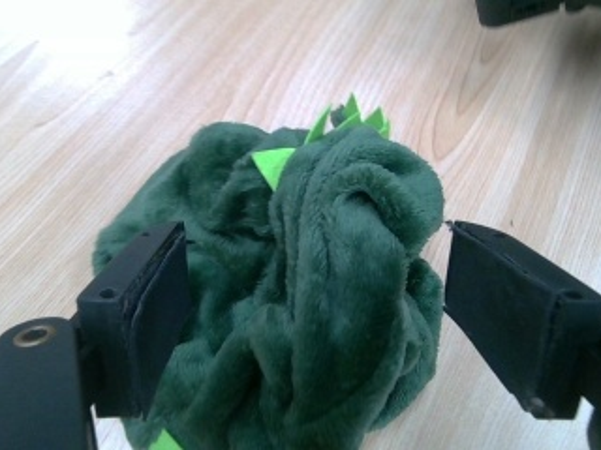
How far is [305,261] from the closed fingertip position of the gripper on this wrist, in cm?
0.9

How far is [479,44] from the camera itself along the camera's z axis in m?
0.29

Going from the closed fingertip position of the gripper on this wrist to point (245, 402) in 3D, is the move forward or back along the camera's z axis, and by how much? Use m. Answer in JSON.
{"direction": "forward", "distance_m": 0.033}

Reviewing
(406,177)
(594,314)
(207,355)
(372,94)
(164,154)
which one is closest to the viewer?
(594,314)

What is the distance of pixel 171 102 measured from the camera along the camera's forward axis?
10.02 inches

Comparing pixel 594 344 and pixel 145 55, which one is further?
pixel 145 55

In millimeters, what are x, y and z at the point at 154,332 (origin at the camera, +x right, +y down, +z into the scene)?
(-29, 22, 80)

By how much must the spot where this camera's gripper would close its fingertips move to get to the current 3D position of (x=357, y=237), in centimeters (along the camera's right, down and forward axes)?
(1.4, -0.4, 0.5)

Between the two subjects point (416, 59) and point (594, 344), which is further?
point (416, 59)

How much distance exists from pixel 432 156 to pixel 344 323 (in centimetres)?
16.3

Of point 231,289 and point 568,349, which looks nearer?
point 568,349

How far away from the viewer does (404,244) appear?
0.361 ft

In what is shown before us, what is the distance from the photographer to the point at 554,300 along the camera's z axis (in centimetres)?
7.1

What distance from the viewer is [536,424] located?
0.19m

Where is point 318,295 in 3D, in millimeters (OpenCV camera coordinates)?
(5, 20, 119)

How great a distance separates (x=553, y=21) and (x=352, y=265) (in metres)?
0.29

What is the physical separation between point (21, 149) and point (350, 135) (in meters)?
0.21

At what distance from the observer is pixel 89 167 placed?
233 mm

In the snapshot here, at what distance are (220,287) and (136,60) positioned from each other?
7.30 inches

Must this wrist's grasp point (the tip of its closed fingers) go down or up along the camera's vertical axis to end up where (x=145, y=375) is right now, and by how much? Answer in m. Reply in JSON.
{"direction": "down", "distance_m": 0.021}

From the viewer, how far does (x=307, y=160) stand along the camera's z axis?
0.14 m

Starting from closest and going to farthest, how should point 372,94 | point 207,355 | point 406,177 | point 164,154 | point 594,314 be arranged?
point 594,314, point 406,177, point 207,355, point 164,154, point 372,94

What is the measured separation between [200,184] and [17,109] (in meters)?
0.16

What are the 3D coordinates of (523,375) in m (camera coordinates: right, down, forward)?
(0.041, 0.028, 0.078)

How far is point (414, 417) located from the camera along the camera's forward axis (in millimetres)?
192

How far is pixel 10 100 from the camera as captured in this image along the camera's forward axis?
0.813ft

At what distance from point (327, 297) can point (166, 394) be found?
0.08 meters
